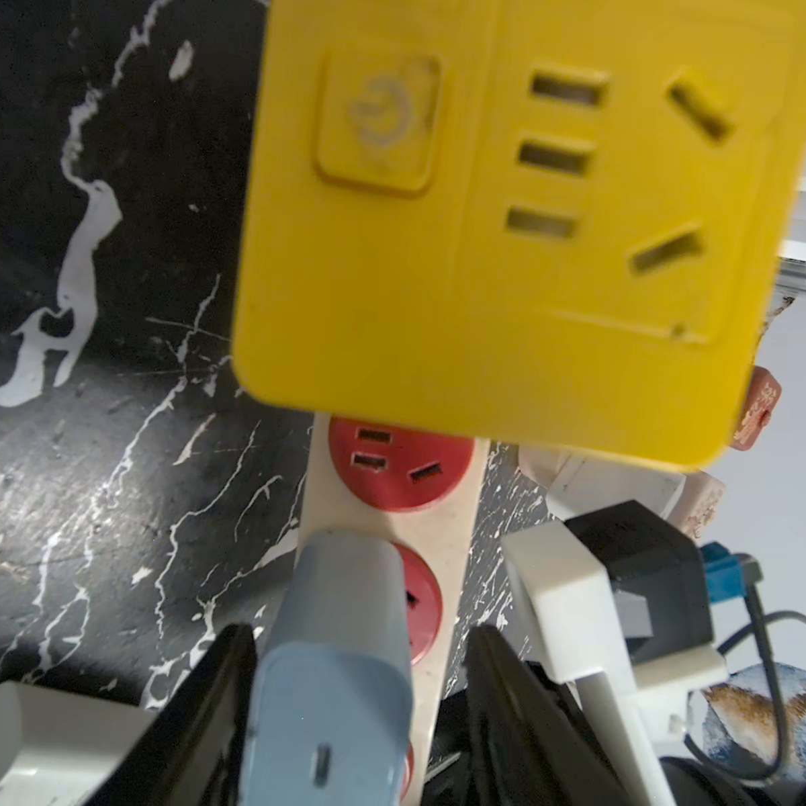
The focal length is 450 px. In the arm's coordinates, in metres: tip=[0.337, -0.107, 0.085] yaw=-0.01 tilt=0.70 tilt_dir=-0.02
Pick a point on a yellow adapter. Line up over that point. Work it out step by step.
Yellow adapter: at (500, 210)
Where the gripper would land: (211, 472)
Error right in the picture: about 0.008 m
Error up in the picture: about 0.083 m
Picture right, in the arm's axes = (cos(yaw), sin(yaw)) = (cos(-0.01), sin(-0.01)) = (1.000, -0.010)
Picture up, in the arm's axes = (-sin(yaw), cos(yaw)) = (0.010, 1.000)
Move = error right * picture right + error up * picture up = 0.008 * (1.000, -0.010) + 0.083 * (0.010, 1.000) = (0.009, 0.083) m
New position = tip + move = (0.337, -0.107) + (0.009, 0.083) = (0.346, -0.024) m
Length of the move = sqrt(0.009^2 + 0.083^2) = 0.083 m
Lined up before moving (within 0.02 m)? 0.083 >= 0.02, so no
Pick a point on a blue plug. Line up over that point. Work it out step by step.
Blue plug: at (328, 698)
Where the gripper would land: (211, 472)
Error right in the picture: about -0.016 m (measured parallel to the ground, though from here the point appears right of the landing spot)
Error up in the picture: about 0.017 m (measured parallel to the ground, though from here the point appears below the landing spot)
Picture right, in the arm's axes = (cos(yaw), sin(yaw)) = (cos(-0.01), sin(-0.01)) = (1.000, -0.010)
Picture up, in the arm's axes = (-sin(yaw), cos(yaw)) = (0.010, 1.000)
Move = error right * picture right + error up * picture up = -0.016 * (1.000, -0.010) + 0.017 * (0.010, 1.000) = (-0.016, 0.017) m
New position = tip + move = (0.337, -0.107) + (-0.016, 0.017) = (0.321, -0.090) m
Length of the move = sqrt((-0.016)^2 + 0.017^2) = 0.023 m
Lined up before moving (within 0.02 m)? 0.023 >= 0.02, so no
